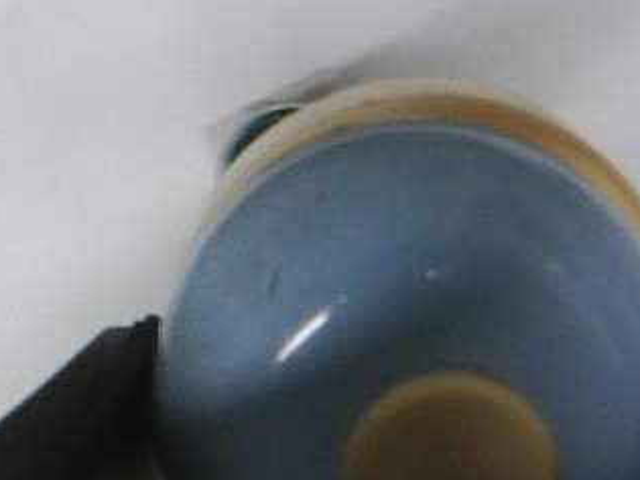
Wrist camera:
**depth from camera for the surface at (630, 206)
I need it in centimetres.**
22.8 centimetres

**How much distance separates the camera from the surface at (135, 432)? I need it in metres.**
0.109 metres

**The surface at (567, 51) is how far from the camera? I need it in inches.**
9.9 inches

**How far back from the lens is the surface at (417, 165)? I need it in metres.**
0.096 metres

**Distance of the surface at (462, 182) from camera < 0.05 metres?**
nope

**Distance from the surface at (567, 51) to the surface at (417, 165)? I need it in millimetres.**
170 millimetres

